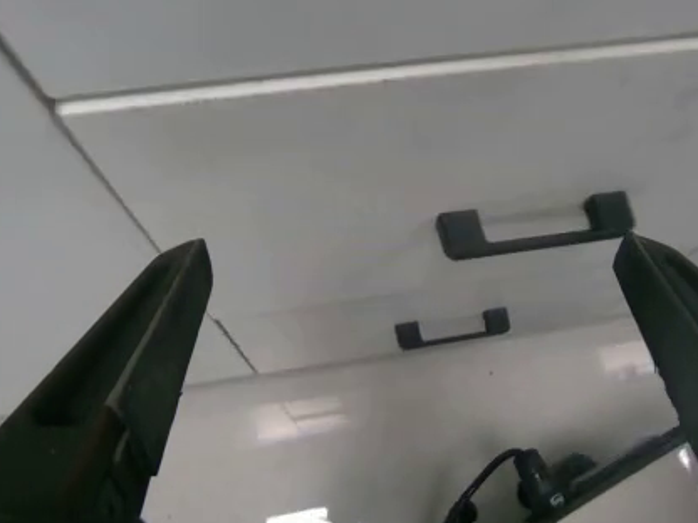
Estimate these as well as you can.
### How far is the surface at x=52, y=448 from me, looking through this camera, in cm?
7.6 centimetres

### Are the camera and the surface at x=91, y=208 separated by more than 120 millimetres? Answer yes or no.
yes

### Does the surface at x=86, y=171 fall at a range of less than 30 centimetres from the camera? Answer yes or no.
yes

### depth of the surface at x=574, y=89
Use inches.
8.0 inches

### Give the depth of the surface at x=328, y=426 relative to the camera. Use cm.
68.6 centimetres

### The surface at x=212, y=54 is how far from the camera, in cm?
16.0 centimetres

